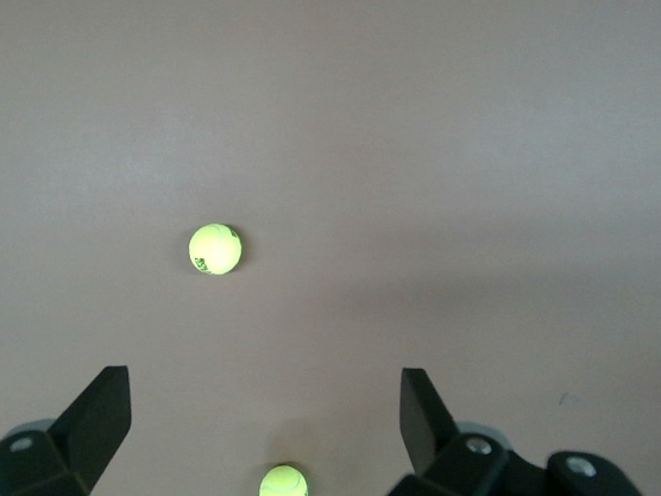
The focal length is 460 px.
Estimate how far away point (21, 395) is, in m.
0.661
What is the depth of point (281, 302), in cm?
65.5
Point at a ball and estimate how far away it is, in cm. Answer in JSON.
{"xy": [215, 250], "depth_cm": 59.4}
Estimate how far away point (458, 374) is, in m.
0.664
